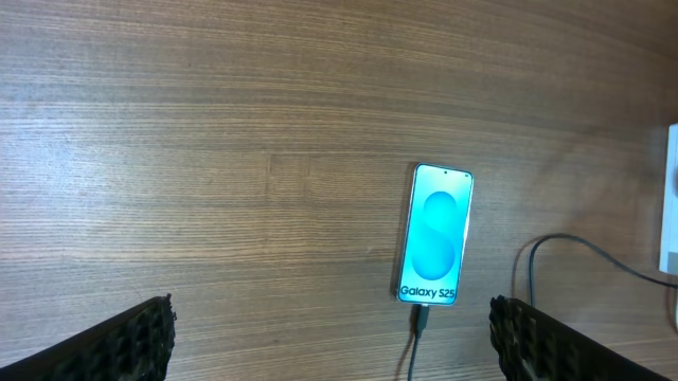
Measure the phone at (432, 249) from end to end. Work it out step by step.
Actual span ~ 14.4 cm
Edges: (424, 302), (446, 168)
Span in the image = sqrt((446 - 424)**2 + (302 - 168)**2) = 136 px
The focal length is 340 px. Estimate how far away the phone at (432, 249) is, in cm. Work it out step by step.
Depth = focal length * actual span / span in the image = 340 * 14.4 / 136 = 36.0 cm
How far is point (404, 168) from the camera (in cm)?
36.1
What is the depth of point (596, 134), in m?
0.433
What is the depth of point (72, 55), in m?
0.280
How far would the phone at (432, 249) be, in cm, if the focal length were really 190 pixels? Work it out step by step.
Depth = focal length * actual span / span in the image = 190 * 14.4 / 136 = 20.1 cm
